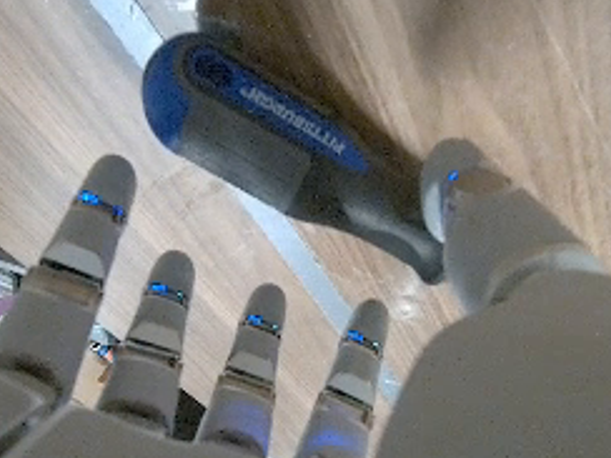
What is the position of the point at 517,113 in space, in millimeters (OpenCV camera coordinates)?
(59, -28, 157)

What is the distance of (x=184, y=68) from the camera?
0.16 m

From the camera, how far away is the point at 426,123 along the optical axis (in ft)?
0.56

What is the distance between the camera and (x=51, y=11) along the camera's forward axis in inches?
7.97

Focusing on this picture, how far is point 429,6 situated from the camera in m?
0.14

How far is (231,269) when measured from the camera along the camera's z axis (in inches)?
11.71

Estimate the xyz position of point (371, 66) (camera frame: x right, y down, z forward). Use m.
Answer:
(0.019, -0.042, 0.166)

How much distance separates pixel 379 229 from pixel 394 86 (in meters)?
0.04

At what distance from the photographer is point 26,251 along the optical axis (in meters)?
0.40

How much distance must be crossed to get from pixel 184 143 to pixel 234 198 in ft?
0.26

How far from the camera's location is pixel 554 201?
174mm

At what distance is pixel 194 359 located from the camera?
0.45 m

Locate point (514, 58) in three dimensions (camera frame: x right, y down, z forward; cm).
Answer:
(5.3, -3.9, 14.6)

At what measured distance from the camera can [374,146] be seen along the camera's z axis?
188 mm
